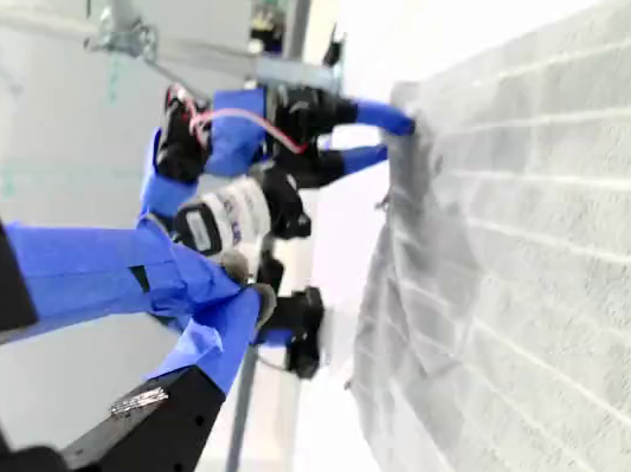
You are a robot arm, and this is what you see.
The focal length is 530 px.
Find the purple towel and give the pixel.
I'd need a view that shows the purple towel, and this one doesn't.
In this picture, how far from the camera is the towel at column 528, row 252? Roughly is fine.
0.22 m
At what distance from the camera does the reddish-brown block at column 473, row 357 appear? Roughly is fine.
The camera can't see the reddish-brown block from here.
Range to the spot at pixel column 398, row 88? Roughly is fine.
0.37 m
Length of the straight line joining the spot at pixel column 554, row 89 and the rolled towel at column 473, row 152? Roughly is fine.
I can't answer that: there isn't a rolled towel in the photo.
